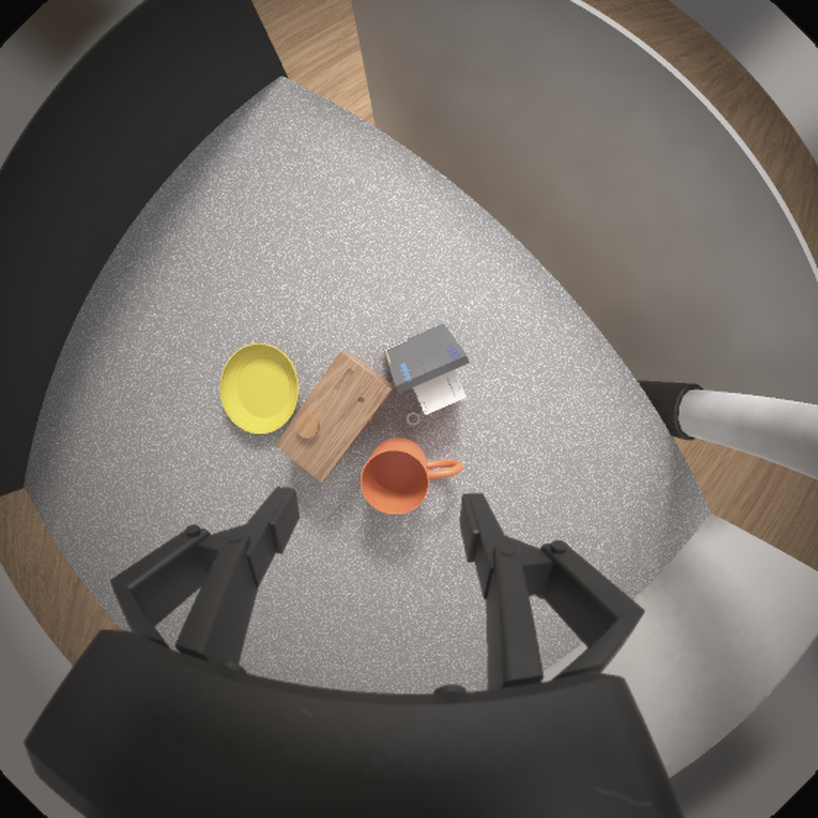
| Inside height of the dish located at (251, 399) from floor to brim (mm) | 17 |
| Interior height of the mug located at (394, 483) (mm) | 71 |
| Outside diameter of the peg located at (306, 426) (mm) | 26 |
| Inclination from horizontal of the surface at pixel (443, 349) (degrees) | 55 |
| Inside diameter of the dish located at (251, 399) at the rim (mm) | 116 |
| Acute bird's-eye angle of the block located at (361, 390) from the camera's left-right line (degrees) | 53 |
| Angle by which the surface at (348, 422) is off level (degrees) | 0 |
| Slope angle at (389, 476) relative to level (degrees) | 0 |
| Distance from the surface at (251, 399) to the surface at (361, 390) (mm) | 179 |
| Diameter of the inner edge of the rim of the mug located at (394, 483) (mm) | 73 |
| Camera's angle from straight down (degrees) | 6 |
